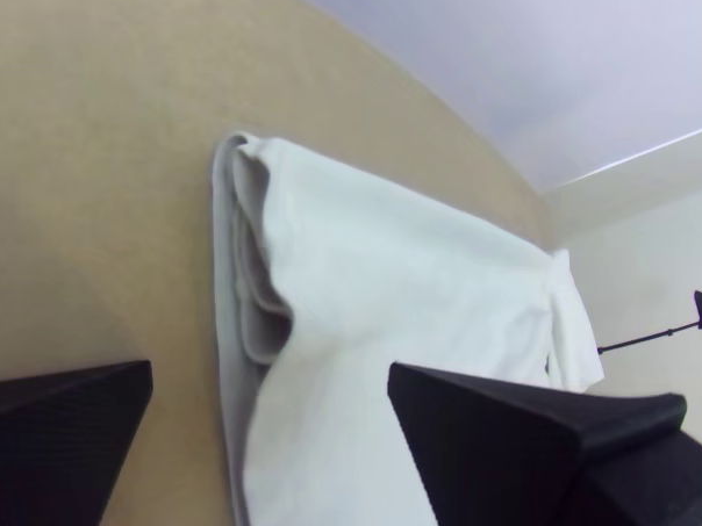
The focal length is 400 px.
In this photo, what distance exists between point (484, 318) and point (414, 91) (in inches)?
9.20

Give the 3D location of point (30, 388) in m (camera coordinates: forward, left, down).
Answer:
(0.051, 0.054, 0.022)

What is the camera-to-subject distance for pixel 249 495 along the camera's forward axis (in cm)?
12.1

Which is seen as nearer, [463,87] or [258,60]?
[258,60]

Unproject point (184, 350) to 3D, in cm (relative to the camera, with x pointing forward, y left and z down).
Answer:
(12.2, 5.4, 2.9)

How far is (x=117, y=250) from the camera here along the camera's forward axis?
0.366 feet

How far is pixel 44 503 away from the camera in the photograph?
4.4cm

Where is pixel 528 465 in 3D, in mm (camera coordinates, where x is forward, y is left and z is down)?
(57, -32, 33)

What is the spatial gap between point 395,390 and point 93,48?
0.166 m

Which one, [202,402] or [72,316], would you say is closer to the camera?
[72,316]

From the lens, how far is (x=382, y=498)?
16.0cm

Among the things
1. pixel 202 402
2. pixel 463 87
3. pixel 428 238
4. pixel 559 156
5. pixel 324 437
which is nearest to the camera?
pixel 202 402

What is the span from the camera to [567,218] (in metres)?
1.668

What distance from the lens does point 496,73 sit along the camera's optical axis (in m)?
0.577

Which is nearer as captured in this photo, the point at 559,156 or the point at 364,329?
the point at 364,329

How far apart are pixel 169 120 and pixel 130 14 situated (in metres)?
0.062

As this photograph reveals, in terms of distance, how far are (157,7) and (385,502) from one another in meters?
0.258

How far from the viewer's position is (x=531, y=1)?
421 mm

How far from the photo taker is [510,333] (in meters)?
0.311

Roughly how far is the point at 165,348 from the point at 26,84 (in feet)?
0.351

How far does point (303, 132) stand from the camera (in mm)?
206

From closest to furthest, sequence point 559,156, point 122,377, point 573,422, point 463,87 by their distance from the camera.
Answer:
1. point 573,422
2. point 122,377
3. point 463,87
4. point 559,156

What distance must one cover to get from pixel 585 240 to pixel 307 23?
212.2cm
